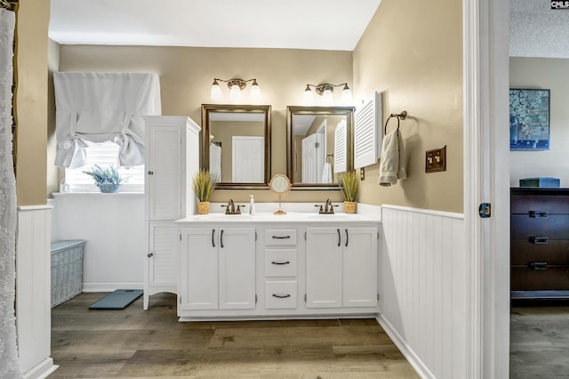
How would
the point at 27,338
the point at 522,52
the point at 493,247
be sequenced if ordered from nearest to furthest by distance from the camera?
the point at 493,247 < the point at 27,338 < the point at 522,52

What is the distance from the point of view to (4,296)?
1388 millimetres

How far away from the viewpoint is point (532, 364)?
179cm

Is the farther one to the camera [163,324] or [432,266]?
[163,324]

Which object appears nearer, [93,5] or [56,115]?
[93,5]

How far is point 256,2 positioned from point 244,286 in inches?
90.5

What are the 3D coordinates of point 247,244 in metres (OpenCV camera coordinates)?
(-0.30, 0.44, 2.38)

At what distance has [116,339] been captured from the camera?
6.97 feet

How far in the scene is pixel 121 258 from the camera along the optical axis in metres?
3.15

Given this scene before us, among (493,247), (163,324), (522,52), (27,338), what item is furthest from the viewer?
(522,52)

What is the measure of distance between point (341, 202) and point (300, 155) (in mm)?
661

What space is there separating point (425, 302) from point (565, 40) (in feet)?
9.52

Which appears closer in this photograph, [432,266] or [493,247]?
[493,247]

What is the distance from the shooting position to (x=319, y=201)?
3156 mm

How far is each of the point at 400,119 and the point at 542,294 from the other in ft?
7.29

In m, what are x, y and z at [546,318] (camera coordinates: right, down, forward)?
(2.14, 1.06, 2.42)

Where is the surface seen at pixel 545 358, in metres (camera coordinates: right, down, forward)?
(1.62, 1.05, 1.85)

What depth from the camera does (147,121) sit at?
2643 mm

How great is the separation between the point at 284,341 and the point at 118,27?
3108 millimetres

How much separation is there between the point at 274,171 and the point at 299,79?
1.01 metres

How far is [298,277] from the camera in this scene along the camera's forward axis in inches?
94.4

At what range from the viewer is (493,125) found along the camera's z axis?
4.17ft

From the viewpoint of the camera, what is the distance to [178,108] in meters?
3.12
